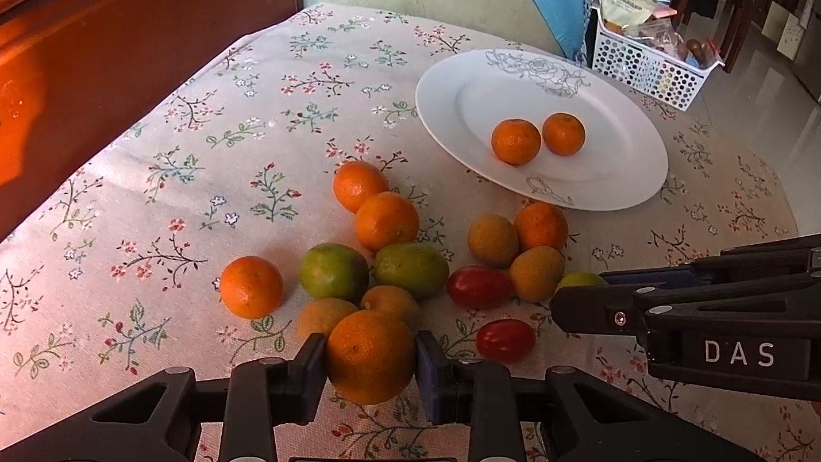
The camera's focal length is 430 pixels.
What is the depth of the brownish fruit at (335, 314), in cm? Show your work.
Real size: about 2.5 cm
Edges: (297, 322), (357, 310)
Apparent size = sqrt((357 - 297)^2 + (322 - 310)^2) = 61 px
Distance from the camera = focal length * real size / apparent size = 430 * 2.5 / 61 = 17.6 cm
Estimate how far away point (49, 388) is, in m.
0.161
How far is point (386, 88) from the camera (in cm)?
33.4
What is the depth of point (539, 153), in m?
0.280
